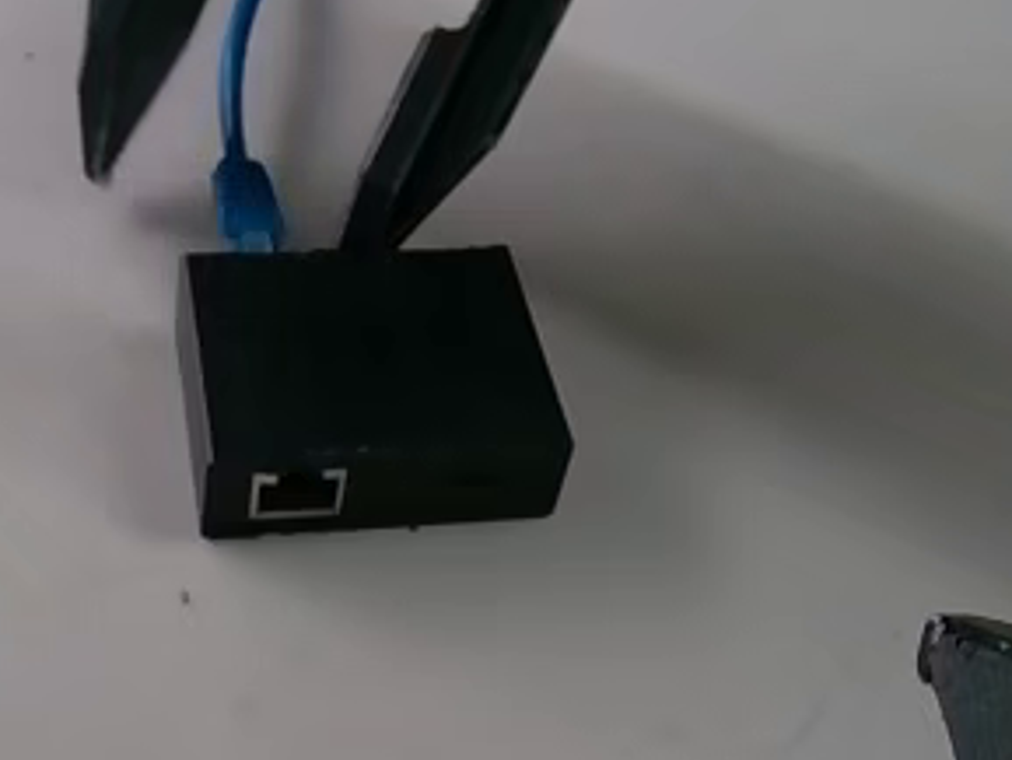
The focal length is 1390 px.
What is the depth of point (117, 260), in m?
0.23
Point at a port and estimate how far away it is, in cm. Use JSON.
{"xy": [278, 492], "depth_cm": 19.7}
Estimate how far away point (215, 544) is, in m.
0.20
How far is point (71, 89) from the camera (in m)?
0.26
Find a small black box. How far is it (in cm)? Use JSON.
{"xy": [365, 394], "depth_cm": 20.2}
